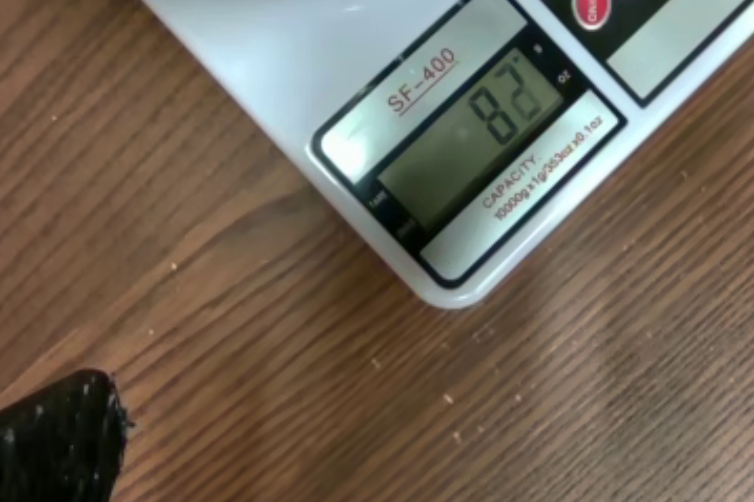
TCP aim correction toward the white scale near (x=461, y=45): Right by 0.2 cm; up by 2.2 cm.
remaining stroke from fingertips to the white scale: 10.8 cm.
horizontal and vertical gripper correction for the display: Right by 1.4 cm; up by 0.7 cm.
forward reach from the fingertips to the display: 10.2 cm.
